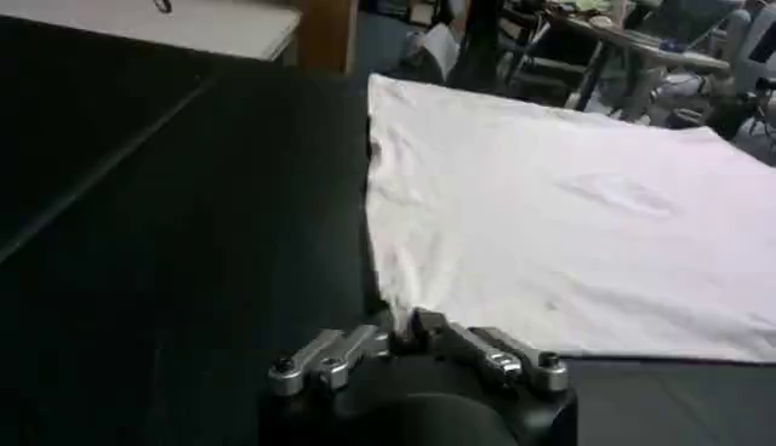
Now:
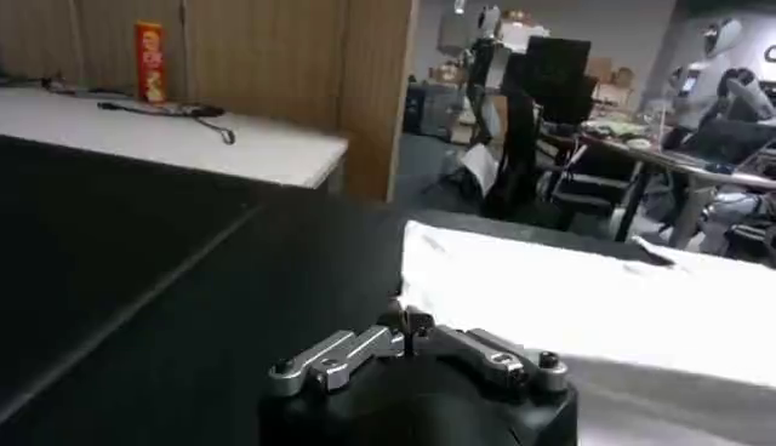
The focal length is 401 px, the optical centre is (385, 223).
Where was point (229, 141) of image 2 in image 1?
[165, 9]
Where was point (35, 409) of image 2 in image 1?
[32, 253]
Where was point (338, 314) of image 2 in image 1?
[307, 174]
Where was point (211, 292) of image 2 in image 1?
[179, 157]
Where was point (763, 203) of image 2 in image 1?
[706, 83]
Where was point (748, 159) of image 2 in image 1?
[700, 38]
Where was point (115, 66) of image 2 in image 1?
out of view
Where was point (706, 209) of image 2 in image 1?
[654, 91]
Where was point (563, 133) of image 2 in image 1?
[527, 10]
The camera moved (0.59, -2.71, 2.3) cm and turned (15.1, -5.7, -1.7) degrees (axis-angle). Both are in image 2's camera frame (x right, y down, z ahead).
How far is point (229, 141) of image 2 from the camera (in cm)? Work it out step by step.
Same point in image 1: (165, 9)
Lens distortion: small
Corrected for the turn = (165, 9) rotated by (-15.1, 5.7, 1.7) degrees = (236, 132)
Parallax in y = 132 - 141 = -9 px, too small to triangulate
Depth ~ 85.6 cm
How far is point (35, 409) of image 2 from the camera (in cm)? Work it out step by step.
Same point in image 1: (32, 253)
Lens distortion: small
Corrected for the turn = (32, 253) rotated by (-15.1, 5.7, 1.7) degrees = (80, 347)
Parallax in y = 347 - 409 = -62 px
Pixels from centre = 347 - 223 = 124 px
Depth = (focal length * move down - pixels from centre * move ahead) / parallax = (401 * (-2.71) - 124 * 2.3) / (-62) = (-1086.71 - 285.2) / (-62) = -1371.91 / (-62) = 22.1 cm
